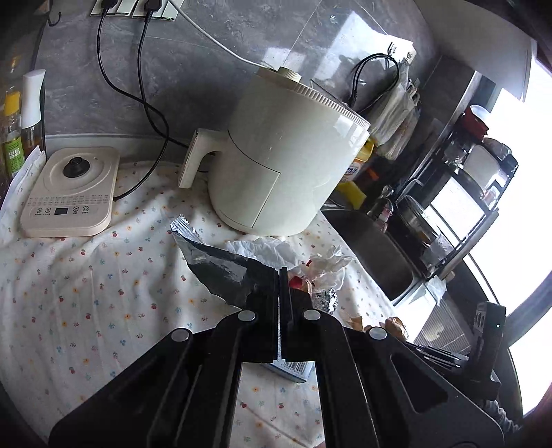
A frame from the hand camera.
1. How far does the point at column 245, row 320 sit from the point at column 380, row 244, in cm?
Roughly 71.3 centimeters in a straight line.
2. the point at column 209, row 221 vs the point at column 152, row 243, which is further away
It would be the point at column 209, row 221.
3. how much deeper in the frame is the point at column 107, row 168 than the point at column 108, row 267
In cm, please.
I'd say 8.0 centimeters.
